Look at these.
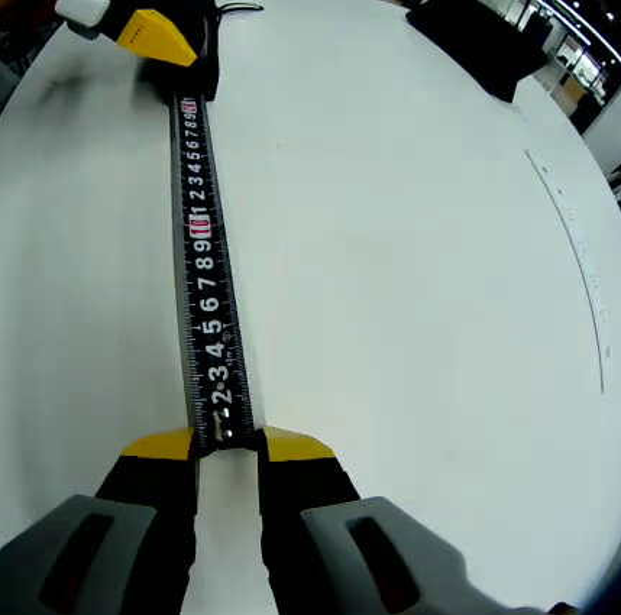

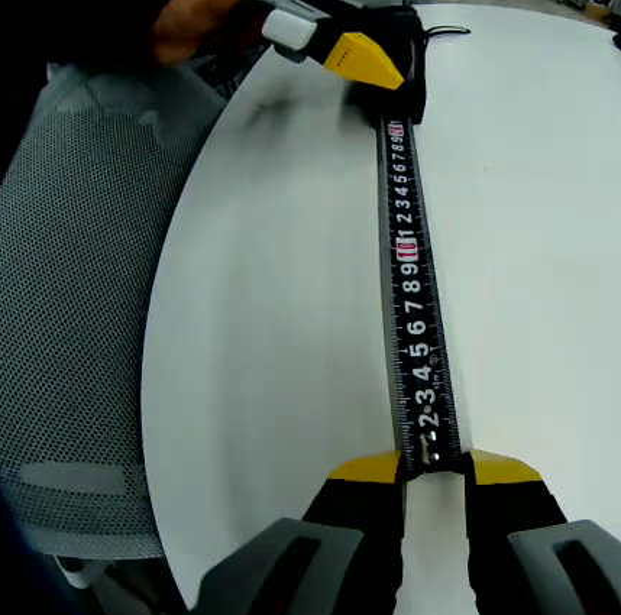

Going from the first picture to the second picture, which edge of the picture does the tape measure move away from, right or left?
left
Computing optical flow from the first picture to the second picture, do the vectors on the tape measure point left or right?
right
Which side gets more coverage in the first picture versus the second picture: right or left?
right
